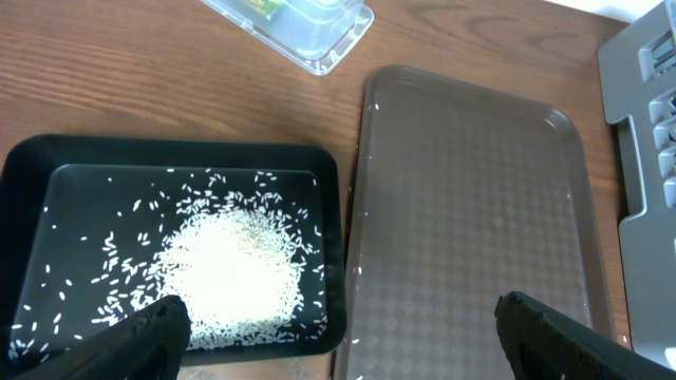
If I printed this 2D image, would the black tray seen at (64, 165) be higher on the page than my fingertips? Yes.
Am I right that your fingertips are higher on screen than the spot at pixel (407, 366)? Yes.
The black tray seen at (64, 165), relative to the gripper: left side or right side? Should be left.
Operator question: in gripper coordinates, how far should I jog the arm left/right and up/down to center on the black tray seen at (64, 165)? You'd move 25.3 cm to the left and 4.4 cm down.
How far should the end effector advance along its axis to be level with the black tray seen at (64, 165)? 21.8 cm along the approach axis.
